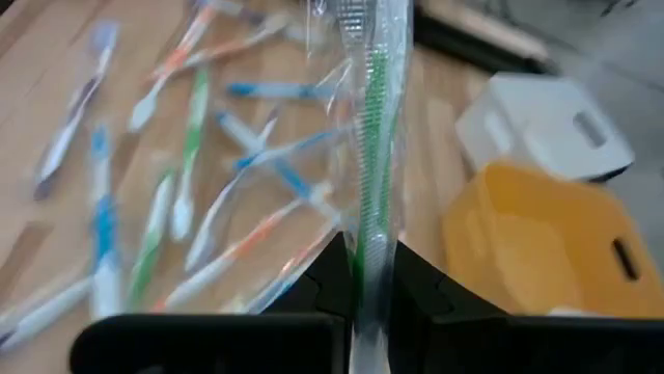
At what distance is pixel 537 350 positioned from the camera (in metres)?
0.036

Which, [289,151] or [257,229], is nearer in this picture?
[257,229]

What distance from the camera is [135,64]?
0.321m

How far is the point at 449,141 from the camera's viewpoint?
443 millimetres

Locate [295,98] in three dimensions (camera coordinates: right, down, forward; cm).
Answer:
(-4.1, -10.1, 37.4)

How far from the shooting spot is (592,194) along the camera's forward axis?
0.368 m

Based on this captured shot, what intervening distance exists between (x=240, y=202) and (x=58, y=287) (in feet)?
0.440

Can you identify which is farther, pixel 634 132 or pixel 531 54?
pixel 634 132

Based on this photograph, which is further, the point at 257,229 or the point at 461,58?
the point at 461,58

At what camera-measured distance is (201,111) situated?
0.315 meters

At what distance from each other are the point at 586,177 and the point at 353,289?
19.68 inches

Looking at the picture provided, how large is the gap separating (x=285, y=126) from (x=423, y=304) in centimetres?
30.9

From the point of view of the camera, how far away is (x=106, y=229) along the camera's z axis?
0.776 ft

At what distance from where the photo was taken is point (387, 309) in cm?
8.2

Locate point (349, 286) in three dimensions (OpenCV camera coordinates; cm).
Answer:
(0.4, 2.0, 6.9)

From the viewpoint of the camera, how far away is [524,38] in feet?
2.166

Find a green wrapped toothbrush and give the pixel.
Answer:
[370, 124]

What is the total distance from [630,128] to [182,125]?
3.353 metres
